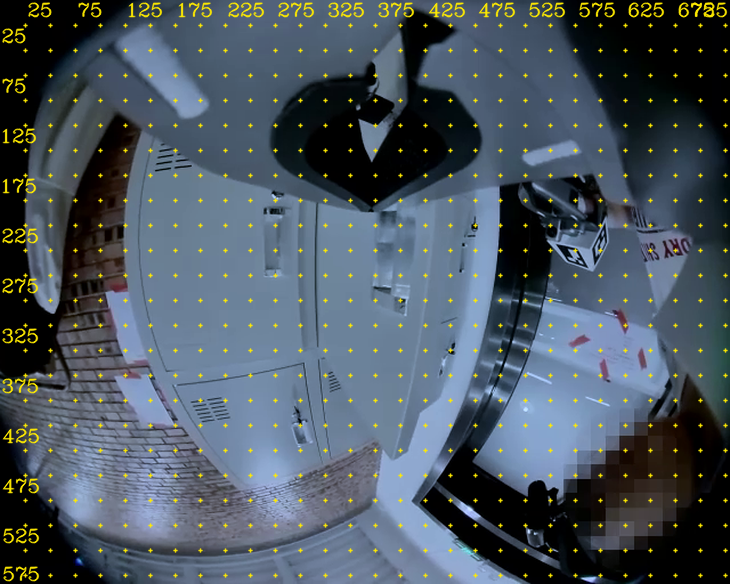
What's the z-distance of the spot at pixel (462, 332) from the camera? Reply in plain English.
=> The range from the camera to the spot at pixel (462, 332) is 67.3 cm.
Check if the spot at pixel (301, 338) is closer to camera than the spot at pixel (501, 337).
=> yes
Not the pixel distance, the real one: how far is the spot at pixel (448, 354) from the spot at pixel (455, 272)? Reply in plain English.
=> The estimated distance from the spot at pixel (455, 272) to the spot at pixel (448, 354) is 35.0 cm.
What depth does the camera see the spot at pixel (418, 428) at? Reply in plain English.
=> The range from the camera to the spot at pixel (418, 428) is 92.4 cm.
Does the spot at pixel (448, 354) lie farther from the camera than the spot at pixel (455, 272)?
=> yes
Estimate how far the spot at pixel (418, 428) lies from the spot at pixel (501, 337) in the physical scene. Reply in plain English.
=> Measured in 3D, the distance from the spot at pixel (501, 337) to the spot at pixel (418, 428) is 82.7 cm.
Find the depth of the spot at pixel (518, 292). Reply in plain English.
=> Looking through the camera, the spot at pixel (518, 292) is about 53.0 cm away.
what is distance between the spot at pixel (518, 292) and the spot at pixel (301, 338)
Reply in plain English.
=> A string stretched from the spot at pixel (518, 292) to the spot at pixel (301, 338) would measure 74.3 cm.
